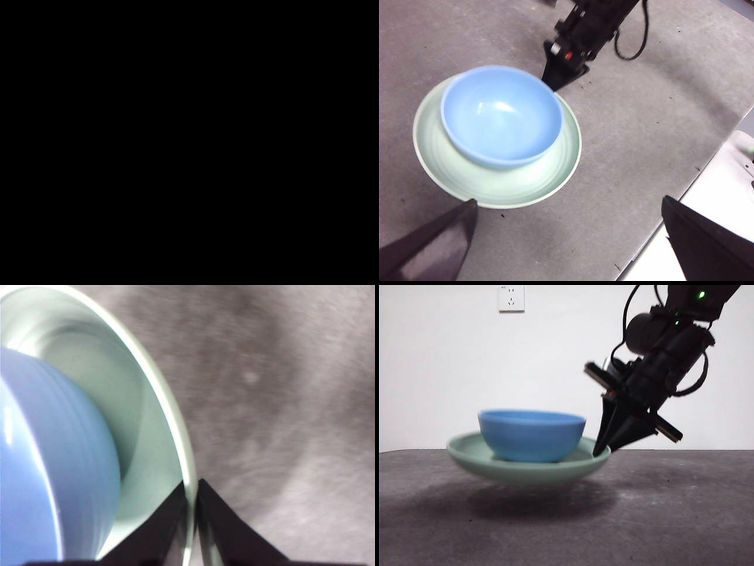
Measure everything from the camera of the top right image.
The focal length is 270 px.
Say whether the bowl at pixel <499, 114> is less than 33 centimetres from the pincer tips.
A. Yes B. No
A
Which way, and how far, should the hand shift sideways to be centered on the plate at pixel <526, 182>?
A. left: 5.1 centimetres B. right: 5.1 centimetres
A
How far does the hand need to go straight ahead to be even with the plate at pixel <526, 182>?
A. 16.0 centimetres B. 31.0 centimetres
A
